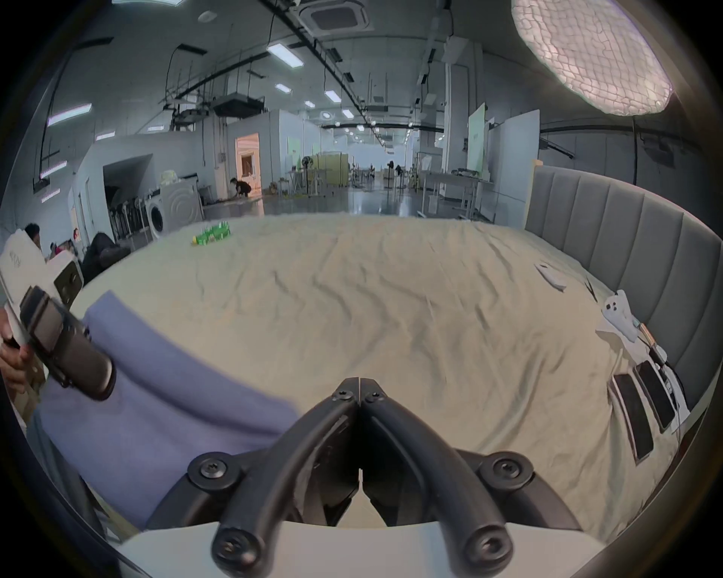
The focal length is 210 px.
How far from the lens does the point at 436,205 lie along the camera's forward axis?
3386 millimetres

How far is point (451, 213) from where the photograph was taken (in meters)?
3.640

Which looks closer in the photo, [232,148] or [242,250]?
[242,250]

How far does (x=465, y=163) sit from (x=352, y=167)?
339.0 cm

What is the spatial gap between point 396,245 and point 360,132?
7116 mm

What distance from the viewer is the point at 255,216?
99.7 cm

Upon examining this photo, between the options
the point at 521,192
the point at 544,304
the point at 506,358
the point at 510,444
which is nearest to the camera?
the point at 510,444

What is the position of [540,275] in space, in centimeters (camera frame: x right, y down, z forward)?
(47.4, -3.6, 43.8)

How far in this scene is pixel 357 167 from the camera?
19.516 feet

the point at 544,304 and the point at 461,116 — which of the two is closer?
the point at 544,304

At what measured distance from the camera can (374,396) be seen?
85mm

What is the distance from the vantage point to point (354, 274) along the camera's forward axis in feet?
1.405

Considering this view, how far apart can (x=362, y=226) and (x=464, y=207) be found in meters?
4.442

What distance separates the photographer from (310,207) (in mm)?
3995

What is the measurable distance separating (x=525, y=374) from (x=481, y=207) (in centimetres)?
429.8

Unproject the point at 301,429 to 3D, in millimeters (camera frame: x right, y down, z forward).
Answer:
(-21, 49, 62)

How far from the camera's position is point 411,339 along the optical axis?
0.906ft

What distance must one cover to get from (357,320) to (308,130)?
7870 mm

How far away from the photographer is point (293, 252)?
0.531m

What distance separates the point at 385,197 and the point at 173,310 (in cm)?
520.1

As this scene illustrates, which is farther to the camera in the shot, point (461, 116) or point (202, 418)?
point (461, 116)

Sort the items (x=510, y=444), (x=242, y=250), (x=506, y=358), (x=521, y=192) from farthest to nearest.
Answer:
(x=521, y=192) > (x=242, y=250) > (x=506, y=358) > (x=510, y=444)

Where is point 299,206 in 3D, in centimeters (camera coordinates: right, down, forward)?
(-132.5, -176.5, 420.1)
